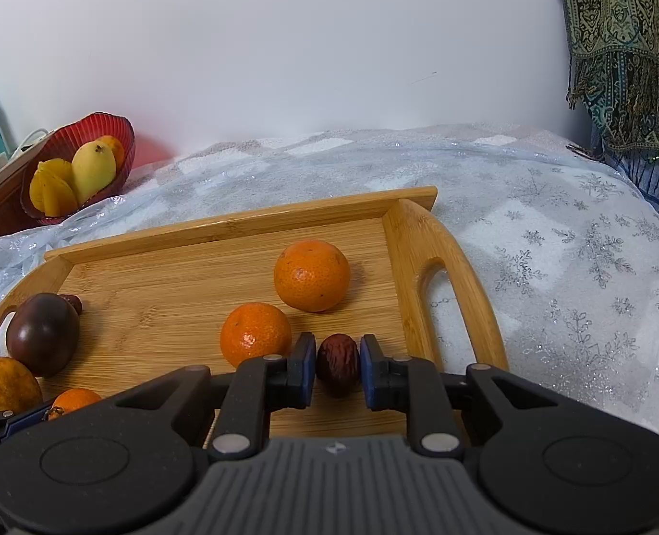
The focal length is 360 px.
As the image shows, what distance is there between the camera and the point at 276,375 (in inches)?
3.89

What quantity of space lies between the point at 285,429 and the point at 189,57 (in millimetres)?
564

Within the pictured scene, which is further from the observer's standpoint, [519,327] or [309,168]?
[309,168]

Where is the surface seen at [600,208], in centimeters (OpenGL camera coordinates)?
(25.0, 5.3, -25.7)

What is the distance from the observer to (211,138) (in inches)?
22.51

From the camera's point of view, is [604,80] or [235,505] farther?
[604,80]

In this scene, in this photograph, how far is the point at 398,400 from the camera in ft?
0.314

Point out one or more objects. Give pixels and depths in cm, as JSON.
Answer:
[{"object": "small dark red date", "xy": [338, 363], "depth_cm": 13.4}]

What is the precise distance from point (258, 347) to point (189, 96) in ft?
1.717

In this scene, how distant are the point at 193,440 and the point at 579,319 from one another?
0.209 metres

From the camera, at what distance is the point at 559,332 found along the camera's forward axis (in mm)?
172

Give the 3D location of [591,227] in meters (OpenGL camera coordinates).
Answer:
(0.217, 0.031, -0.236)

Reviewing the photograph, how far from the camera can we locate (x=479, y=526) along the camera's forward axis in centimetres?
3.7

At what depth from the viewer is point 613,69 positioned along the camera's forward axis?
0.978 feet

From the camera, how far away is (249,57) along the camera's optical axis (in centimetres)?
47.9

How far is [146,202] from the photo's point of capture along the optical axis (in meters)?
0.385

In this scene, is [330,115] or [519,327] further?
[330,115]

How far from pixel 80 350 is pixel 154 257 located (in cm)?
10.1
